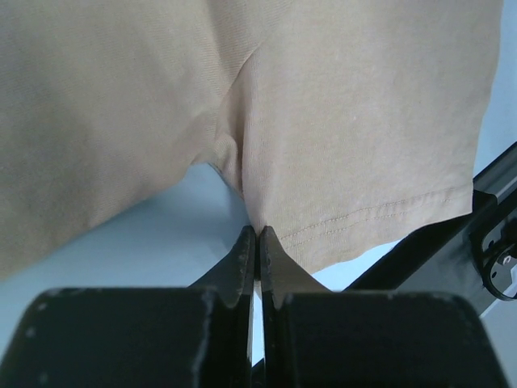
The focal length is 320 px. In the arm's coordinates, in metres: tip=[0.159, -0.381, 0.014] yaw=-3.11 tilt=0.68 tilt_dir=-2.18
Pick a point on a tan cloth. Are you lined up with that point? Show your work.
Tan cloth: pixel (336, 109)
Spot straight below the gripper: (254, 231)
Error right in the image ≈ 0.044 m
Error up in the image ≈ 0.055 m
Image right, in the arm's axes = (cos(yaw), sin(yaw)) = (cos(-3.11), sin(-3.11)) = (-1.000, -0.032)
Image up, in the arm's axes = (-sin(yaw), cos(yaw)) = (0.032, -1.000)
Move = error right × image right + error up × image up = 0.044 × (-1.000, -0.032) + 0.055 × (0.032, -1.000) = (-0.042, -0.056) m
Target = tip + move = (0.159, -0.381) + (-0.042, -0.056) = (0.117, -0.437) m
Distance to move = √((-0.042)² + (-0.056)²) = 0.070 m
Lined up (within 0.02 m)? 0.070 ≥ 0.02, so no
